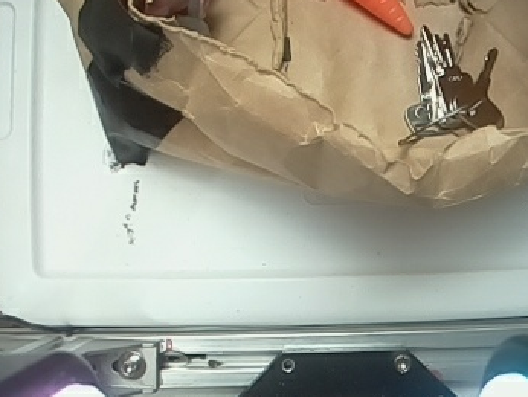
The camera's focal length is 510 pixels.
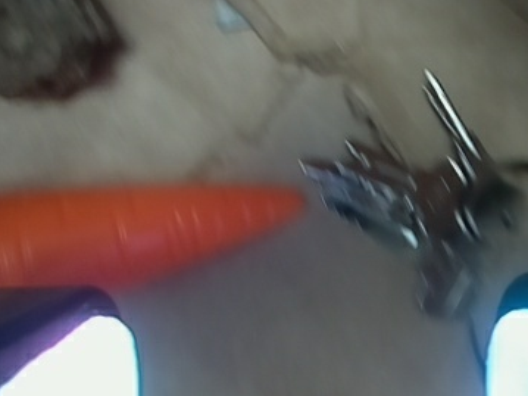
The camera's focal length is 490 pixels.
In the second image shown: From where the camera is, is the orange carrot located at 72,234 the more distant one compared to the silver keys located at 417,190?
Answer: no
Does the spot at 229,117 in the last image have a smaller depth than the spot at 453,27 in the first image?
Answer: yes
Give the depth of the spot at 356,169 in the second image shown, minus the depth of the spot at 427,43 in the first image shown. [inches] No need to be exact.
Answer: -6 inches
